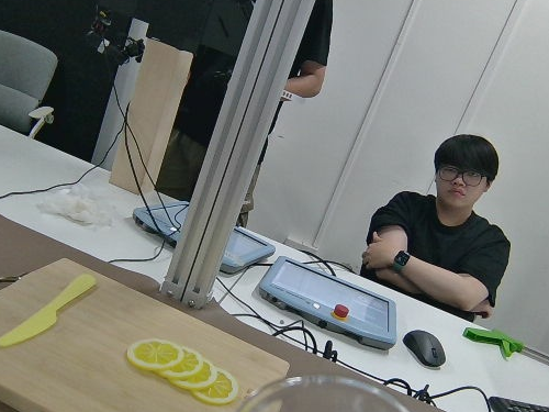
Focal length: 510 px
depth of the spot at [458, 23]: 230.9cm.
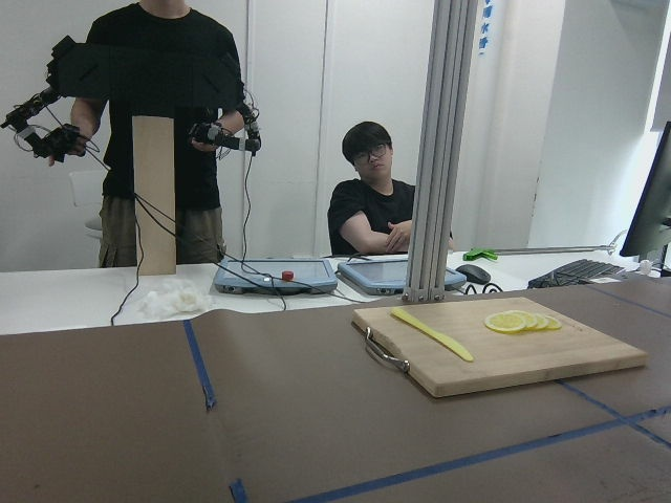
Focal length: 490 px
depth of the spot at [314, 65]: 259.2cm.
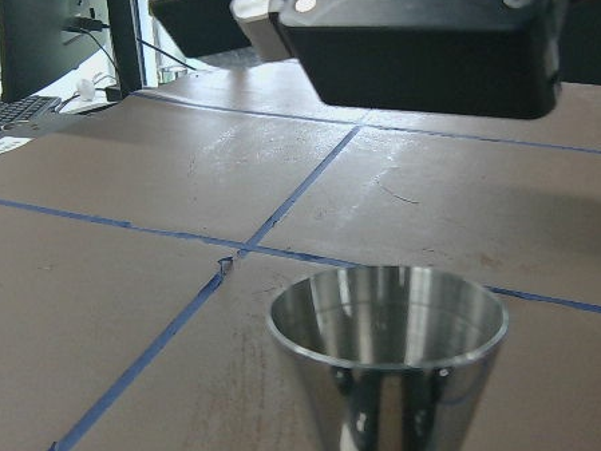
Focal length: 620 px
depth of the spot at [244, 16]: 15.1cm.
